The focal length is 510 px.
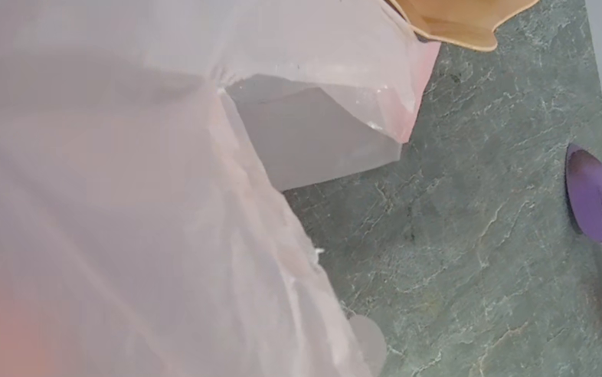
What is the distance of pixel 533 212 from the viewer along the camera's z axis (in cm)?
49.1

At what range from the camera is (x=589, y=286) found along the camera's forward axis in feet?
1.72

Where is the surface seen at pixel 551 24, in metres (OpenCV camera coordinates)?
(0.271, -0.160, 0.574)

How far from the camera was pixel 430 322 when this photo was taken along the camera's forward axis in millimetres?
388

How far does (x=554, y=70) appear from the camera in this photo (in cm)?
56.0

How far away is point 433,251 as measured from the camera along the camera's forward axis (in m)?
0.41

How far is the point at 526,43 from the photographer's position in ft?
1.76

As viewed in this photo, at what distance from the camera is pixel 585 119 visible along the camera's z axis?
1.905 ft

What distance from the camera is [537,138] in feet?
1.70

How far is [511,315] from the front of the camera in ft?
1.46
